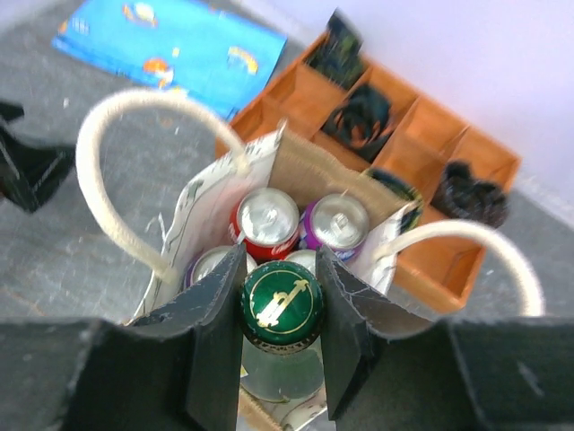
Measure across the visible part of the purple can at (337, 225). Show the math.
Physical span ≈ 6.1 cm
Edges: (303, 215), (367, 234)
Span in pixels = √((367 - 303)² + (234 - 215)²) = 67 px
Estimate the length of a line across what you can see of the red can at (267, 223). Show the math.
Physical span ≈ 6.2 cm
Edges: (240, 201), (294, 246)
Span in pixels = √((294 - 240)² + (246 - 201)²) = 70 px
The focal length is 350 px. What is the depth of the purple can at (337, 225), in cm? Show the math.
Distance = focal length · physical span / span in pixels = 350 · 6.1 / 67 = 31.9 cm
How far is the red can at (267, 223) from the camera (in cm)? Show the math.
Distance = focal length · physical span / span in pixels = 350 · 6.2 / 70 = 31.0 cm
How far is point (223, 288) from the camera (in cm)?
9.7
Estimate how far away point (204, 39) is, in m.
0.52
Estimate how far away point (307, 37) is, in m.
0.57
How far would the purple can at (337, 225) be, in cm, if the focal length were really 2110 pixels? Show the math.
Distance = focal length · physical span / span in pixels = 2110 · 6.1 / 67 = 192.1 cm
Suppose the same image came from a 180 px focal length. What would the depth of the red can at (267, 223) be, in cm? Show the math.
Distance = focal length · physical span / span in pixels = 180 · 6.2 / 70 = 15.9 cm
